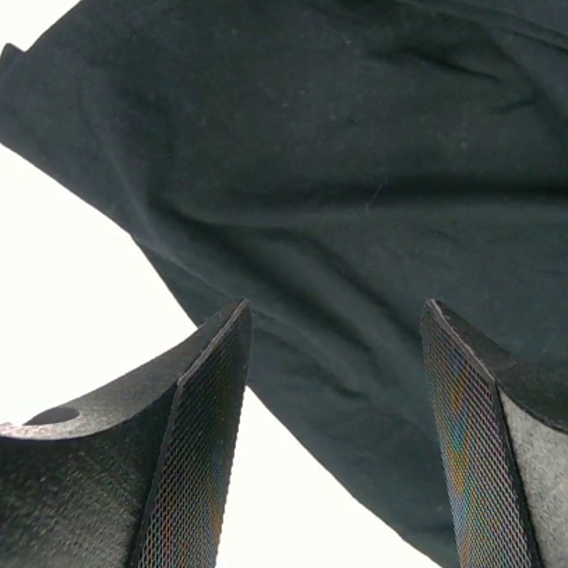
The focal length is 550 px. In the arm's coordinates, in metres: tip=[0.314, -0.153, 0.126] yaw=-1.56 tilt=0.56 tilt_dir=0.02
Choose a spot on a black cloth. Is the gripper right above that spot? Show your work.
Black cloth: pixel (344, 120)
Going straight down, the gripper lands at: (337, 217)
Error right in the picture ≈ 0.002 m
Error up in the picture ≈ 0.044 m
Picture right, in the arm's axes = (cos(yaw), sin(yaw)) = (cos(-1.56), sin(-1.56)) = (0.011, -1.000)
Picture up, in the arm's axes = (-sin(yaw), cos(yaw)) = (1.000, 0.011)
Move = error right × picture right + error up × picture up = 0.002 × (0.011, -1.000) + 0.044 × (1.000, 0.011) = (0.044, -0.002) m
Goal = tip + move = (0.314, -0.153) + (0.044, -0.002) = (0.358, -0.155) m
Length of the move = √(0.044² + (-0.002)²) = 0.044 m
Lined up (within 0.02 m)? 0.044 ≥ 0.02, so no
